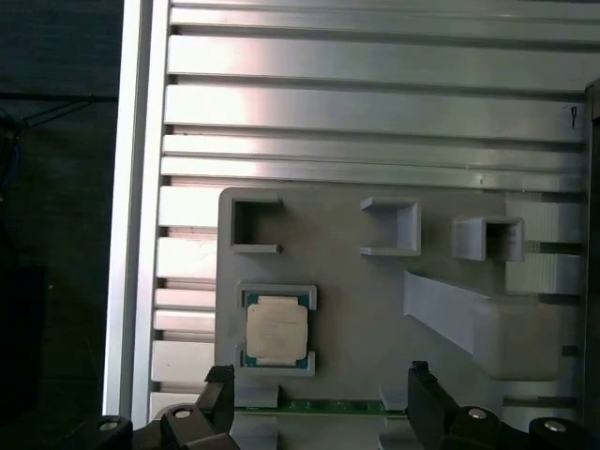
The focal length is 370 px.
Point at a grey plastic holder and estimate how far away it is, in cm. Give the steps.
Pixel: (480, 238)
Edges: (453, 239), (523, 239)
Span in the image = 523 - 453 = 70 px
True span ≈ 4.6 cm
Distance from the camera = focal length × true span / span in the image = 370 × 4.6 / 70 = 24.3 cm
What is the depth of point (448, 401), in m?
0.113
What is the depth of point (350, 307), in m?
0.278
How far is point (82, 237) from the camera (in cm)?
115.2
